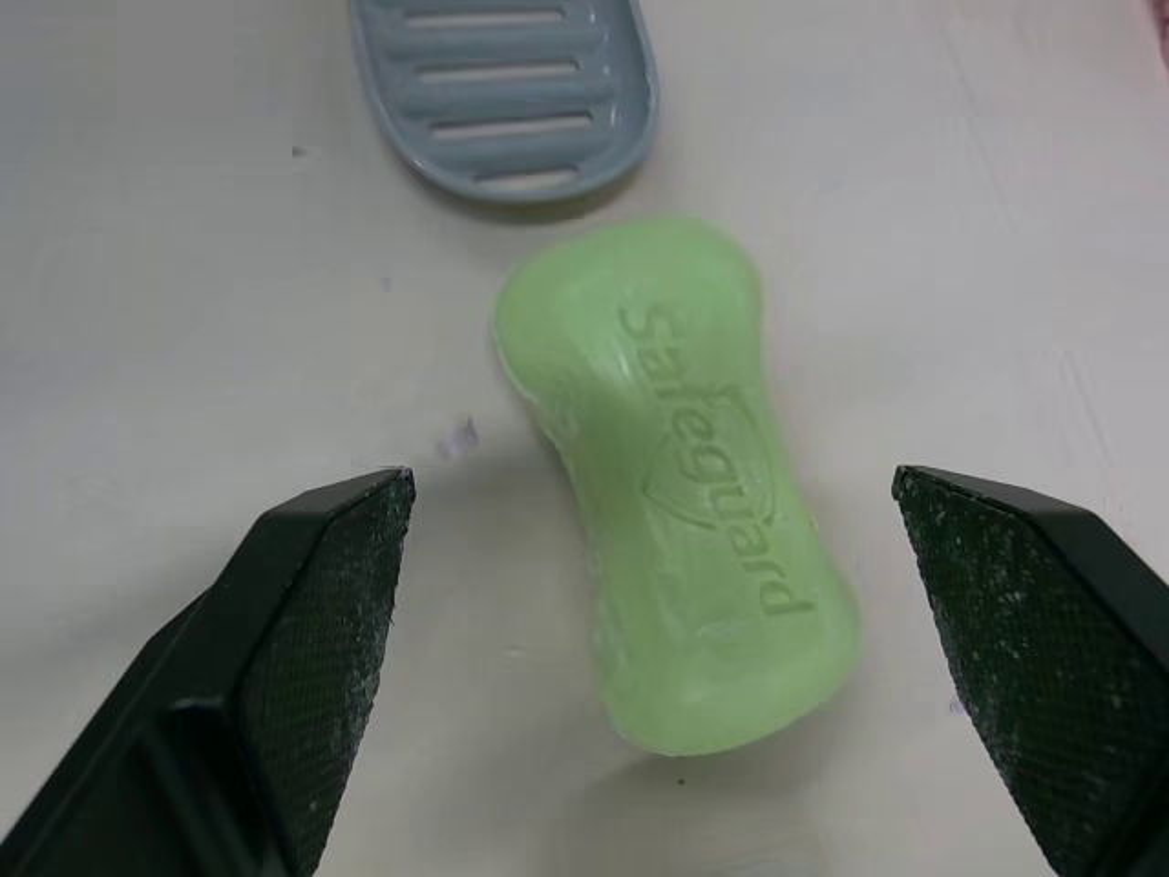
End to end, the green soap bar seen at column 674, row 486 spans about 9.1 centimetres.
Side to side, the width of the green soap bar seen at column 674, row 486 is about 3.7 centimetres.
